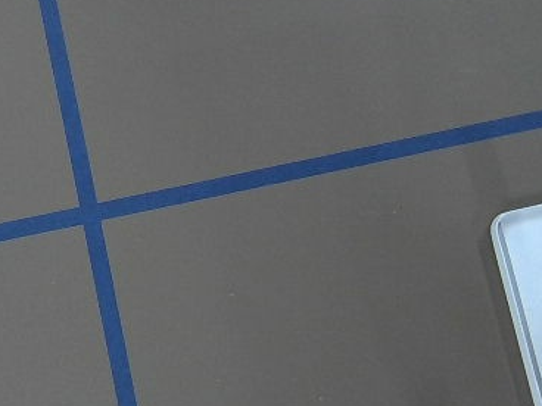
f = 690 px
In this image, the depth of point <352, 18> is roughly forty centimetres.
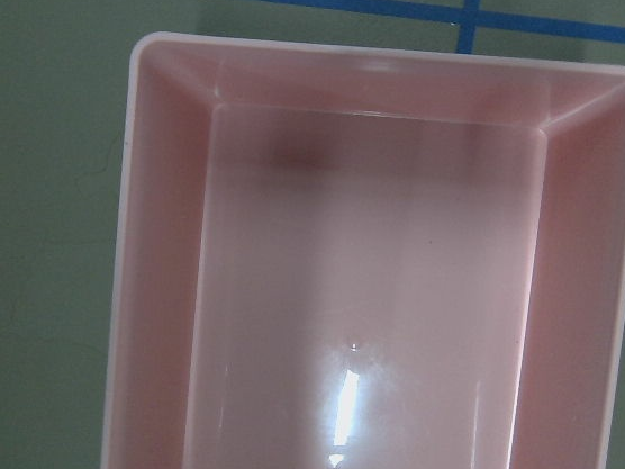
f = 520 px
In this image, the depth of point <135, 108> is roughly twenty-six centimetres.
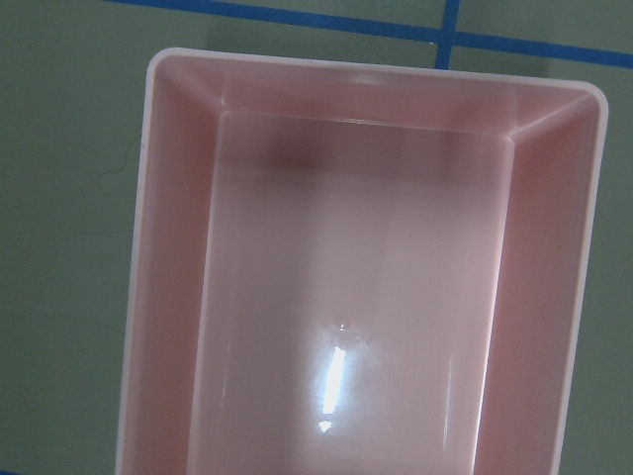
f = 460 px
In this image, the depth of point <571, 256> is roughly twenty-five centimetres.
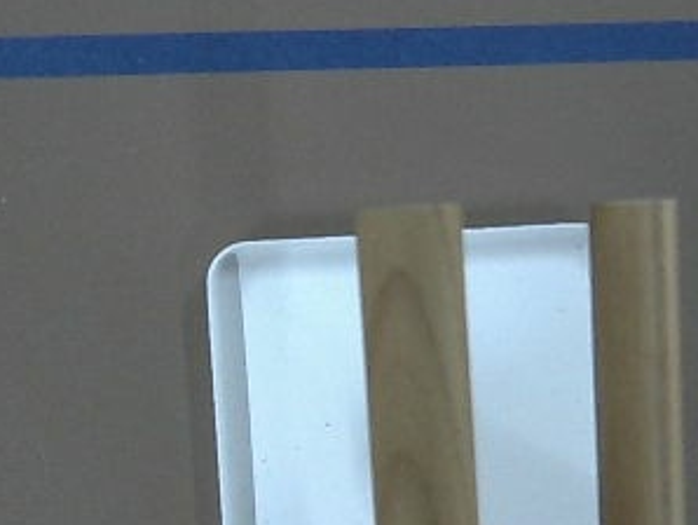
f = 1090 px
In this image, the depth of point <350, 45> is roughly twenty-eight centimetres.
